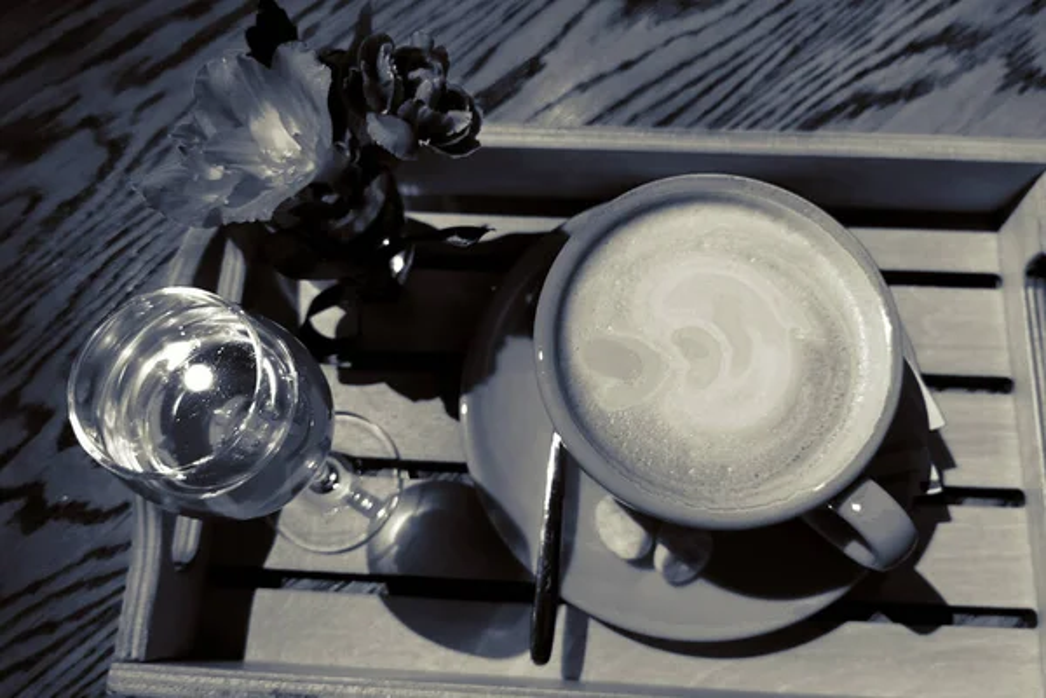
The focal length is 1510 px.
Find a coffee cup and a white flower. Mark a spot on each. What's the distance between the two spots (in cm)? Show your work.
Coffee cup: at (726, 363), depth ≈ 46.2 cm
White flower: at (248, 140), depth ≈ 43.2 cm
Offset in the image plane ≈ 15.5 cm
Depth offset = 46.2 - 43.2 = 3.0 cm
Straight-line distance = sqrt(offset in the image plane^2 + depth offset^2) = sqrt(15.5^2 + 3.0^2) = 15.8 cm
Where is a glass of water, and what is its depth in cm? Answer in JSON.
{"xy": [225, 421], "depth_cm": 47.1}
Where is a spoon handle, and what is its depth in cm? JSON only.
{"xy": [548, 559], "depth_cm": 47.0}
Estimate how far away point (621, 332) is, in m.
0.466
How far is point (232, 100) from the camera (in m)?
0.429
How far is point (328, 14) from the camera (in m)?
0.592
